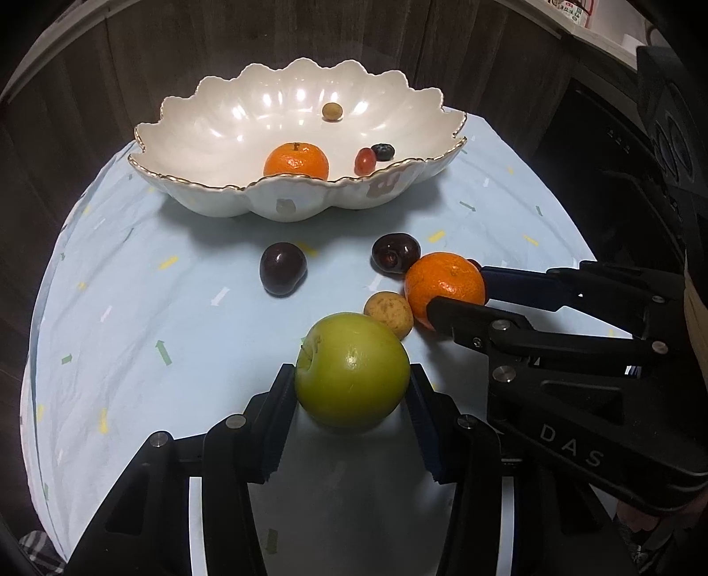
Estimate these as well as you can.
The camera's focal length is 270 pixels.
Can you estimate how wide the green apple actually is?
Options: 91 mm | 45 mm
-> 45 mm
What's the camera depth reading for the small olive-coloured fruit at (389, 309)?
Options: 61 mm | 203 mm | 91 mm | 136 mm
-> 136 mm
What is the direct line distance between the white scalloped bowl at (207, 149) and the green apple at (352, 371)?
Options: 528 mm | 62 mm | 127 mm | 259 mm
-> 259 mm
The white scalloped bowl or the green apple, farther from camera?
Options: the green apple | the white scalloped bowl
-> the white scalloped bowl
